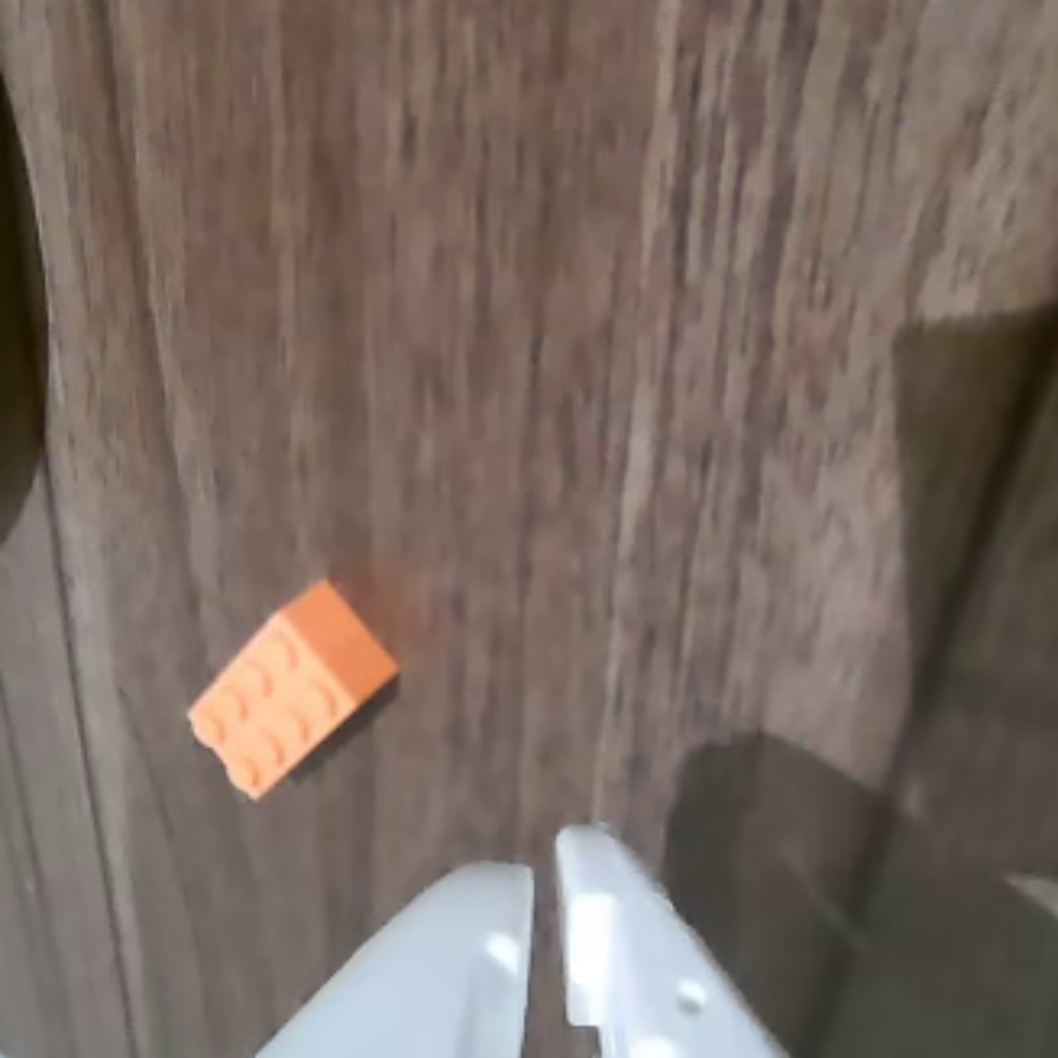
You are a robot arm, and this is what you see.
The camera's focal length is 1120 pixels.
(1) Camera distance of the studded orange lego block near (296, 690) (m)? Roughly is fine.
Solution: I'd say 0.14 metres.
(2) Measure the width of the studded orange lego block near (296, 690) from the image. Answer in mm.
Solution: Just about 17 millimetres.
